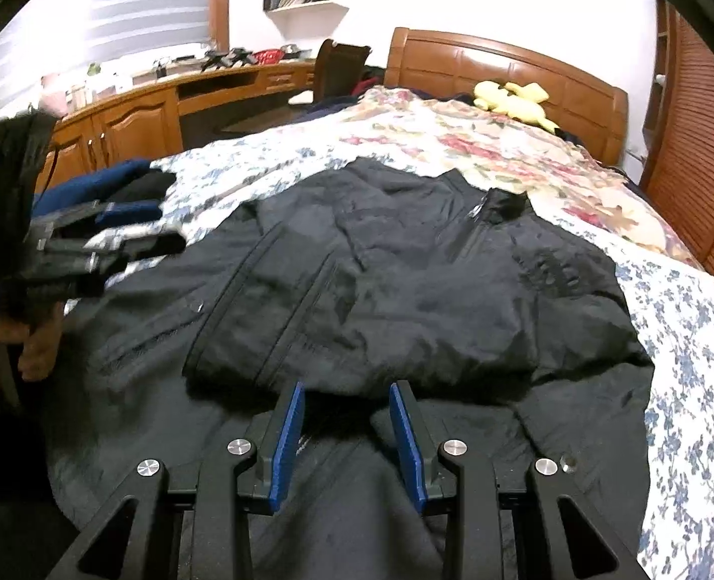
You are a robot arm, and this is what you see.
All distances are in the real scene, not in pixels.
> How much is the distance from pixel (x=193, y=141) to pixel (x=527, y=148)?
1.447 meters
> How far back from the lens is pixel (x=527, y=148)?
0.996 meters
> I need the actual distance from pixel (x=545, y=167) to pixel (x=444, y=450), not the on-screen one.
0.979 meters
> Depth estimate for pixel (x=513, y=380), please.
0.196 meters
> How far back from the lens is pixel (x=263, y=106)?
1.488 meters
